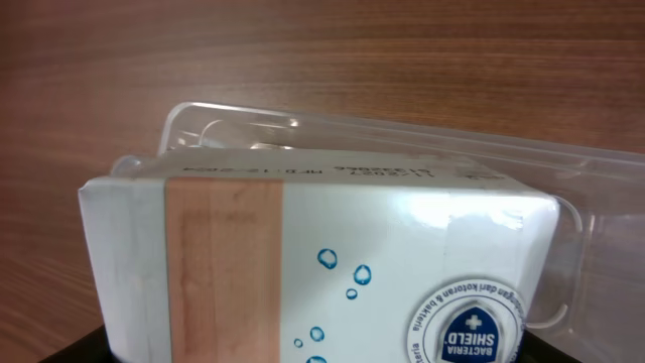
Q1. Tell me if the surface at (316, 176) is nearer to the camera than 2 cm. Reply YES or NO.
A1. NO

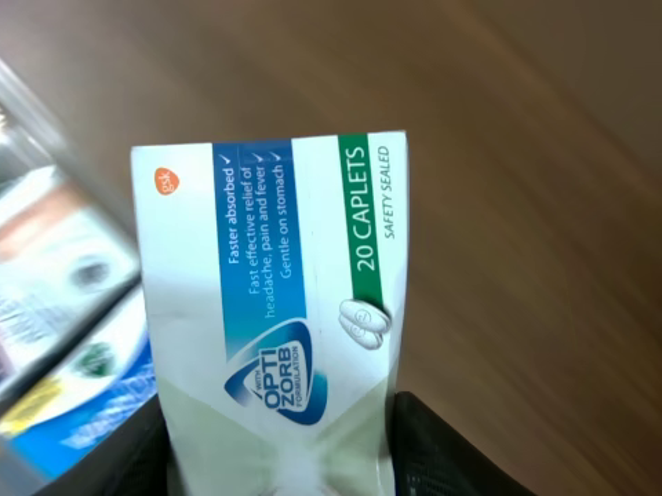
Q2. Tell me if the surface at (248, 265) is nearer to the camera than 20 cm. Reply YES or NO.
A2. YES

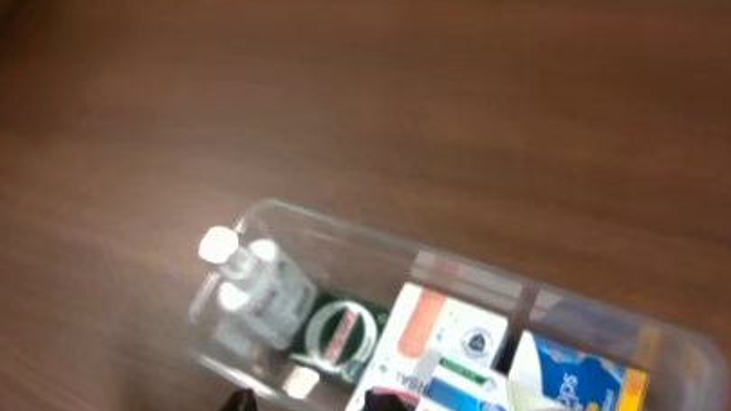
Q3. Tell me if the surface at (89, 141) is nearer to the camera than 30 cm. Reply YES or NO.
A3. NO

